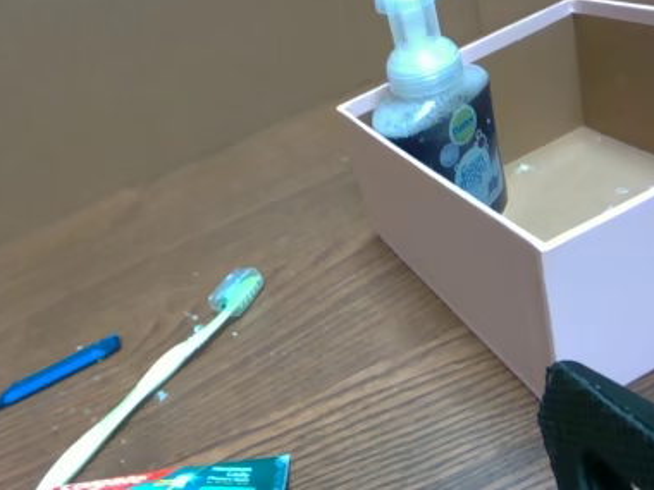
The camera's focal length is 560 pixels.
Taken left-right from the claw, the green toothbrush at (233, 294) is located 0.03 m left.
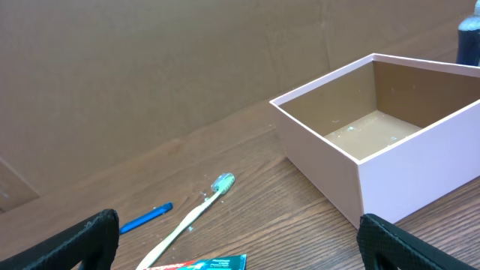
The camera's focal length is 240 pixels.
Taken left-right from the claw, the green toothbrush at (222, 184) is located 0.03 m left.
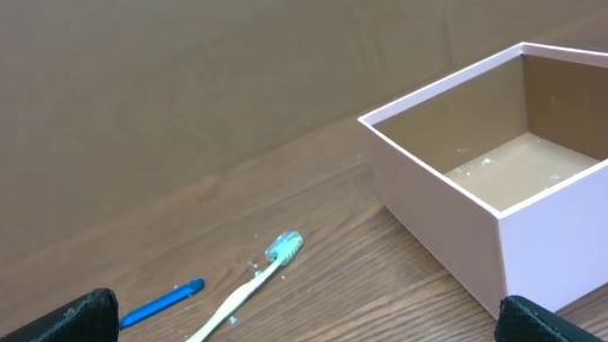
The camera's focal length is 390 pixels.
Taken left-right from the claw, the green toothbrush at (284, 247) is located 0.03 m left.
